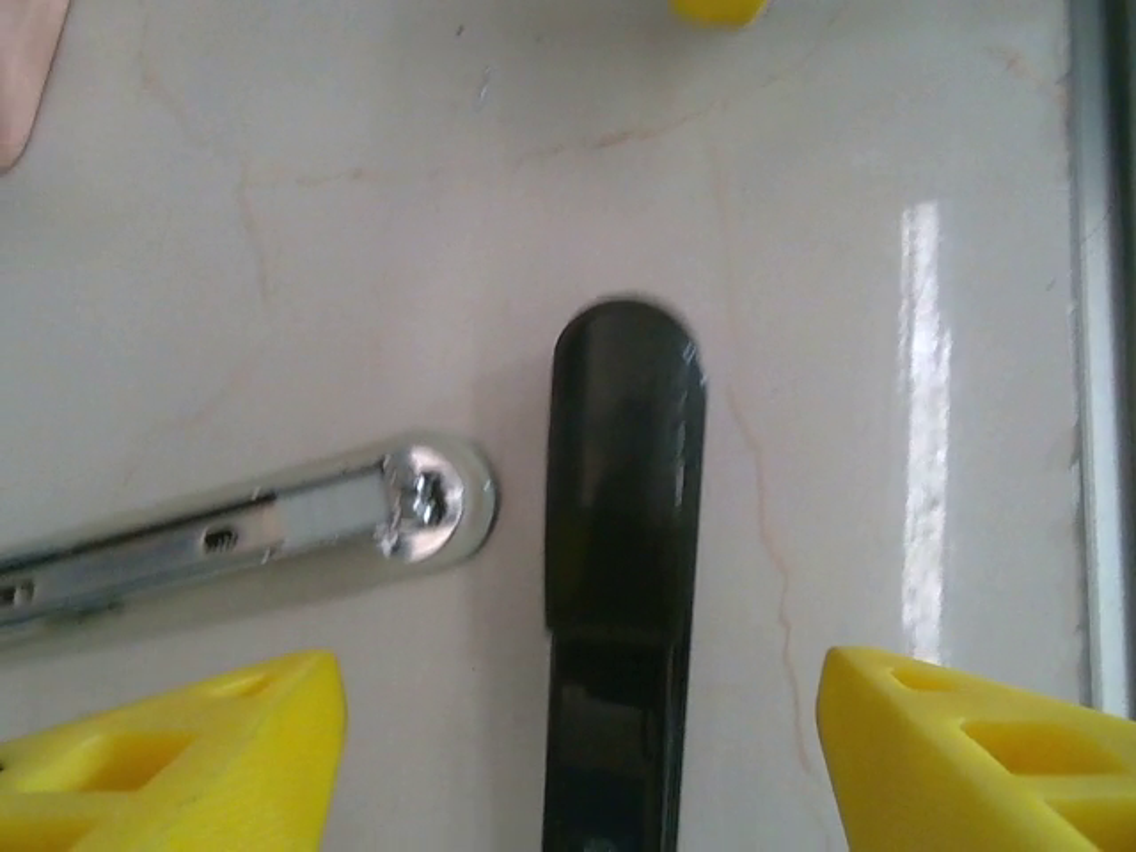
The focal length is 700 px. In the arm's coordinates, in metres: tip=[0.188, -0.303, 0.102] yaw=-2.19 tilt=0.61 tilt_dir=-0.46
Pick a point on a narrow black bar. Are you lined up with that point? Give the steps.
Narrow black bar: at (629, 386)
Spot straight below the gripper: (616, 613)
Gap right in the picture ≈ 0.007 m
Gap up in the picture ≈ 0.048 m
Picture right, in the arm's axes = (cos(yaw), sin(yaw)) = (cos(-2.19), sin(-2.19)) = (-0.580, -0.814)
Picture up, in the arm's axes = (-sin(yaw), cos(yaw)) = (0.814, -0.580)
Move = gap right × picture right + gap up × picture up = 0.007 × (-0.580, -0.814) + 0.048 × (0.814, -0.580) = (0.035, -0.034) m
Target = tip + move = (0.188, -0.303) + (0.035, -0.034) = (0.223, -0.337) m
Distance to move = √(0.035² + (-0.034)²) = 0.049 m
Lined up (within 0.02 m)? 0.049 ≥ 0.02, so no
